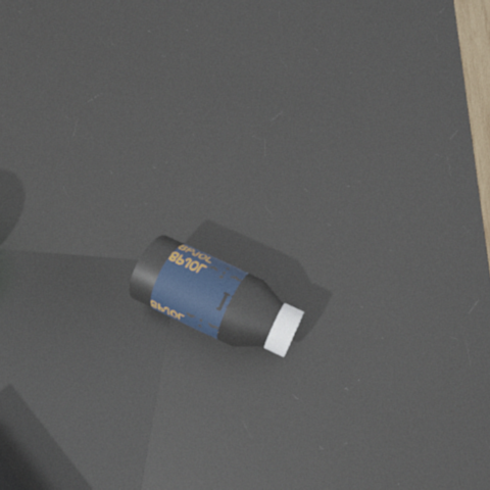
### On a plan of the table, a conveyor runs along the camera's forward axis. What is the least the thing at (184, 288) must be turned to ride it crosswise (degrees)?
27

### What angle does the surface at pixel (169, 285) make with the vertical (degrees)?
64

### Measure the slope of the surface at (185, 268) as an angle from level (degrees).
7

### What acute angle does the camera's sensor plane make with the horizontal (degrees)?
24

